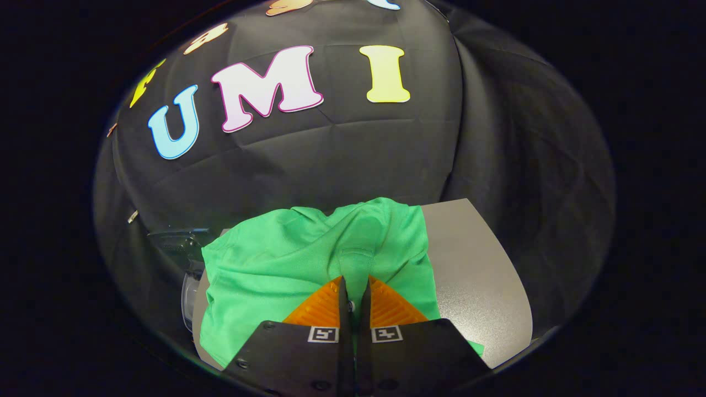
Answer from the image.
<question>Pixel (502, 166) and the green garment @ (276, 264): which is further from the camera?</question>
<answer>pixel (502, 166)</answer>
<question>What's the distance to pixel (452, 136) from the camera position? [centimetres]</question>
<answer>58.1cm</answer>
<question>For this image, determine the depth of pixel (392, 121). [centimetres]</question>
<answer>54.3cm</answer>
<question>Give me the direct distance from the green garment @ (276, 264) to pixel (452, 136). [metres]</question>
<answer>0.720m</answer>
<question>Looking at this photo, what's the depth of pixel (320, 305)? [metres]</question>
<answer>0.093m</answer>
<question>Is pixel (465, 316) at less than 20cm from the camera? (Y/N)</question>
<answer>Y</answer>
